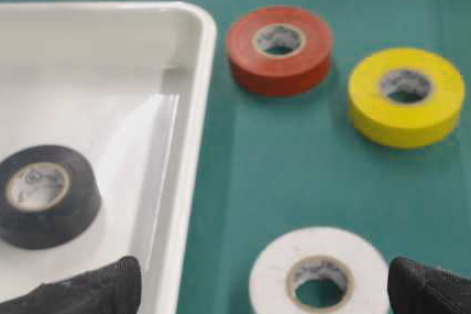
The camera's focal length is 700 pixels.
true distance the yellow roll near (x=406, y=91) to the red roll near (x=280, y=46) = 99 millimetres
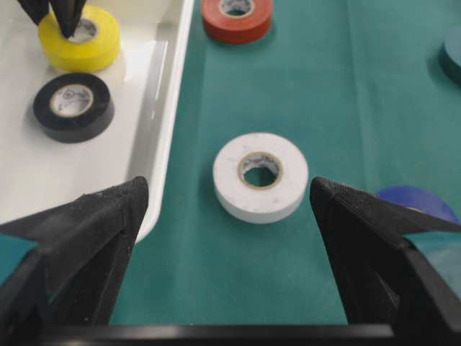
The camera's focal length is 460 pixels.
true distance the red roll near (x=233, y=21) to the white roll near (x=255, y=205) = 209 millimetres
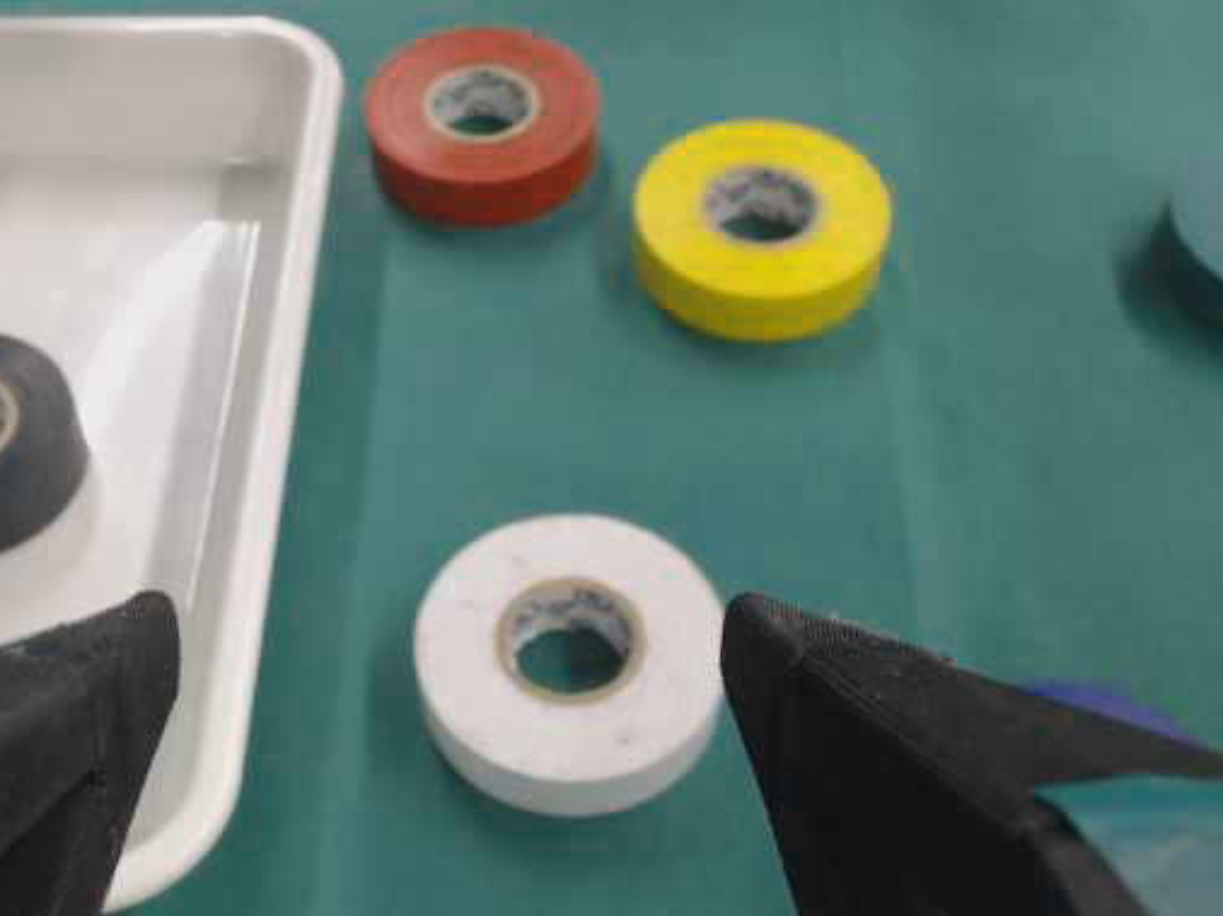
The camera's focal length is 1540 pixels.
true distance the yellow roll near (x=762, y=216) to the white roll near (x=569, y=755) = 207 millimetres
